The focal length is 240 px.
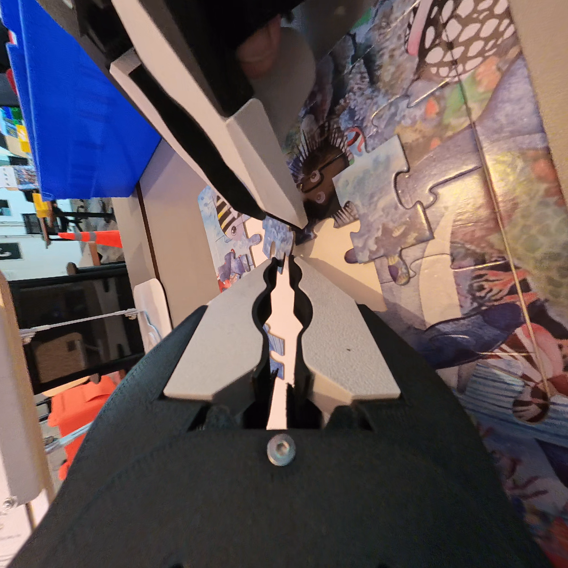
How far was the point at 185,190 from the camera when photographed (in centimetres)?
25.0

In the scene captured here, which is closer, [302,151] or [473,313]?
[473,313]

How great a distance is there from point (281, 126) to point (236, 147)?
2.8 cm

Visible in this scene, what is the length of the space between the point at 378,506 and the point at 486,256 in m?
0.091

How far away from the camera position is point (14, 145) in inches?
131.69

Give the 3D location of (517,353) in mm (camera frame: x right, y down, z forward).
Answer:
(86, 26, 87)

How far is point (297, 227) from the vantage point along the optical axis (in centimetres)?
13.9

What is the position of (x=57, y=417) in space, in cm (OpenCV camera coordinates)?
(-111.8, 65.7, 117.5)

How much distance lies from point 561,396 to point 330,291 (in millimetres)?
85

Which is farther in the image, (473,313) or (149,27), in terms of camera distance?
(473,313)

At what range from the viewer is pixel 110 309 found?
1178mm

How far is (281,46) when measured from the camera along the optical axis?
9.6 cm

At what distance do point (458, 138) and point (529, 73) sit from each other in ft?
0.072

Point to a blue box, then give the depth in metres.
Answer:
(83, 123), 0.215 metres

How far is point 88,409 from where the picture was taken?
48.15 inches

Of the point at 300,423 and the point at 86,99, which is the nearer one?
the point at 300,423

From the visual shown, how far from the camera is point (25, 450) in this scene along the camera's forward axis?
0.840 ft

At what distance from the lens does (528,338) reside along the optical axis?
3.33 inches
